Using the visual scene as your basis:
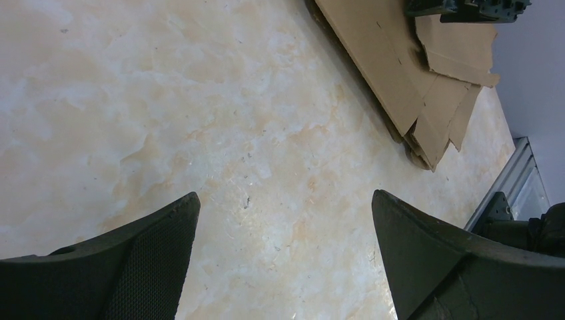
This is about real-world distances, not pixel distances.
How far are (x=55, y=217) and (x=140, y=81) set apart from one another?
0.349 feet

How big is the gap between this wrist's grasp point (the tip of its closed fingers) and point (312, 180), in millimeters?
145

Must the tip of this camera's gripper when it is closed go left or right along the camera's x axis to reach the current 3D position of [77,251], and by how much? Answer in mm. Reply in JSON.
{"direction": "left", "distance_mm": 53}

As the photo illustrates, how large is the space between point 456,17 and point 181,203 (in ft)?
1.315

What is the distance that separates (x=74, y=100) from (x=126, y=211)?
0.266 feet

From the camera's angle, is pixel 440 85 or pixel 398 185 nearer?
pixel 398 185

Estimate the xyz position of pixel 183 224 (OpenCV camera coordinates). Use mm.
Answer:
(-44, 27, 121)

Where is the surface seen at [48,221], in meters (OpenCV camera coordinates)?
(-0.146, 0.038, 0.174)

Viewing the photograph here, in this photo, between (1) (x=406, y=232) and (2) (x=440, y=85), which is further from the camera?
(2) (x=440, y=85)

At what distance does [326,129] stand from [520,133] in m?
0.592

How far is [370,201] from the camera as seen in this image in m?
0.335

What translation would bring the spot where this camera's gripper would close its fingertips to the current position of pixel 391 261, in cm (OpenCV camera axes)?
(4.3, 2.3, -3.0)

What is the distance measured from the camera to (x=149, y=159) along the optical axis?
0.689ft

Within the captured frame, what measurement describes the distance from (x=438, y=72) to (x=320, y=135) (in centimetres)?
21.0

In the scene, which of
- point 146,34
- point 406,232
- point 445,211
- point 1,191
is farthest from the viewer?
point 445,211

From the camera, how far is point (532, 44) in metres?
0.552

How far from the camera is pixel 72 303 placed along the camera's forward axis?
0.061 meters

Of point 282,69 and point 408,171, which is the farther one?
point 408,171

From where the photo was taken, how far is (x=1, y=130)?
16.7 cm

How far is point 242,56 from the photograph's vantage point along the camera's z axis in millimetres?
263

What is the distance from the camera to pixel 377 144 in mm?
355

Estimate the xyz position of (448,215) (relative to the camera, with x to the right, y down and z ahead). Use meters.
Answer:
(0.240, 0.083, 0.427)

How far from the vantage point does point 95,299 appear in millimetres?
67

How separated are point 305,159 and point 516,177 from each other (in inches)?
21.31

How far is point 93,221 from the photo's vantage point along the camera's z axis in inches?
7.36

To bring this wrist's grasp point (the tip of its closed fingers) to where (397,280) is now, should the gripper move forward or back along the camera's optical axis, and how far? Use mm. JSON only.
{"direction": "back", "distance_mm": 36}

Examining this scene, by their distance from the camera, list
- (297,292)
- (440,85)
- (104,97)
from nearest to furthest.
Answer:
(104,97)
(297,292)
(440,85)
